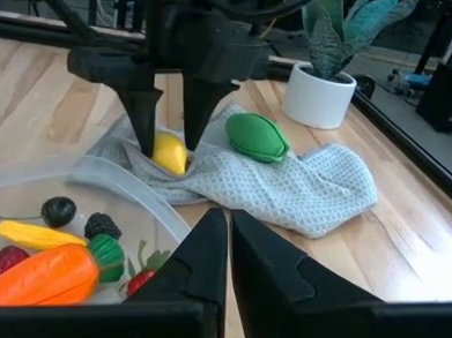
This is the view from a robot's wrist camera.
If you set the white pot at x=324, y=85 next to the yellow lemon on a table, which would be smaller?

yellow lemon

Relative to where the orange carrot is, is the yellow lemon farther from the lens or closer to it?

farther

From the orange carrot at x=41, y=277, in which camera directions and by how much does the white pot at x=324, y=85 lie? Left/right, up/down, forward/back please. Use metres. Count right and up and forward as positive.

[0.263, 0.169, 0.350]

